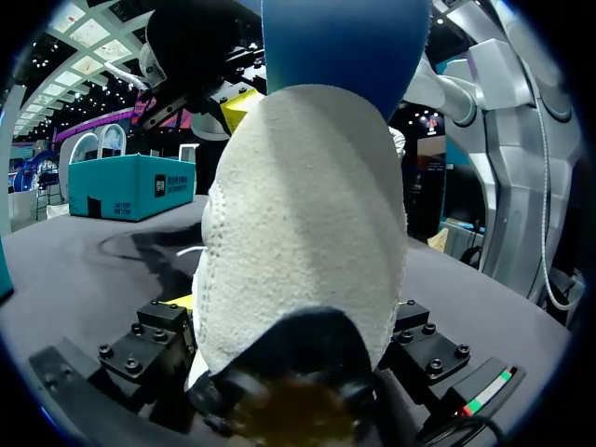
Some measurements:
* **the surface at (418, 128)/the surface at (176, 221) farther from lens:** the surface at (418, 128)
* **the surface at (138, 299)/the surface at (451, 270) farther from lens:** the surface at (451, 270)
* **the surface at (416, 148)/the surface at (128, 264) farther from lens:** the surface at (416, 148)
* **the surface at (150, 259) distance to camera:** 0.191 m
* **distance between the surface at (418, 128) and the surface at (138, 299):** 5.136 m
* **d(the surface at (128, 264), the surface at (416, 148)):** 5.228 m
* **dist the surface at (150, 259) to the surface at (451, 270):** 0.422 m
